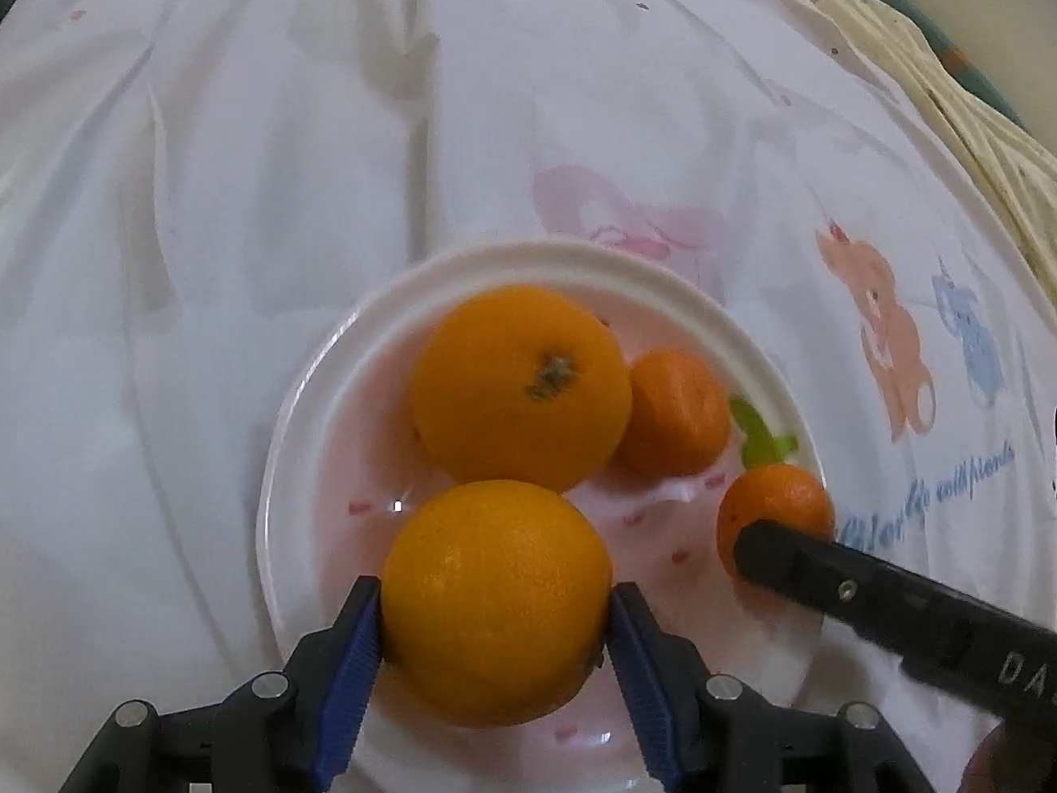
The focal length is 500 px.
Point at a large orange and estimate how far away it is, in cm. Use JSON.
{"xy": [521, 383], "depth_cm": 11.9}
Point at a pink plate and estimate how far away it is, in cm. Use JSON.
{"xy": [347, 470], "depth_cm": 13.7}
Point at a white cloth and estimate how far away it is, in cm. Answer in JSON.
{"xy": [186, 155], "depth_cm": 13.8}
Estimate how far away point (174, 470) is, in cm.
12.1
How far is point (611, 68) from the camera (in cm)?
21.7
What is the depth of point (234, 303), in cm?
13.9
